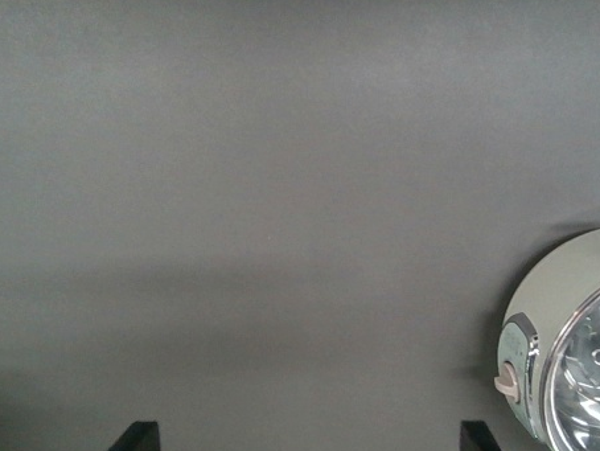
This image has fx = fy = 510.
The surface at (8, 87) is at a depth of 0.547 m.
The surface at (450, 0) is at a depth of 0.493 m.
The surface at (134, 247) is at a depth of 0.567 m.
